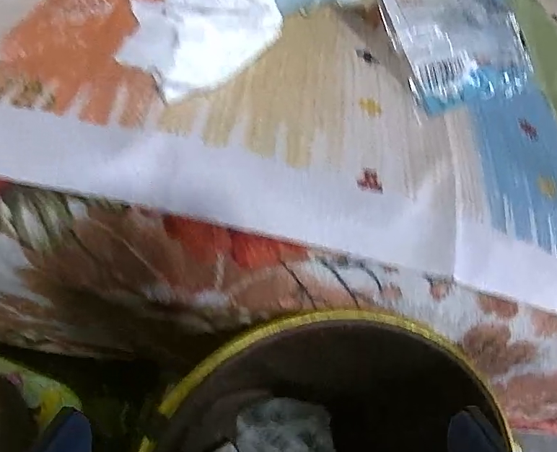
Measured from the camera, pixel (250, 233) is 21 cm away.
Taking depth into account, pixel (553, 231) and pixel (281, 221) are 19 cm apart.
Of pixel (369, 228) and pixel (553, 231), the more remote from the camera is pixel (553, 231).
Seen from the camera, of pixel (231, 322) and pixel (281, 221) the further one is pixel (231, 322).
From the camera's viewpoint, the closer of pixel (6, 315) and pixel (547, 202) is pixel (547, 202).
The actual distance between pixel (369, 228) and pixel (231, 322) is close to 10 cm.
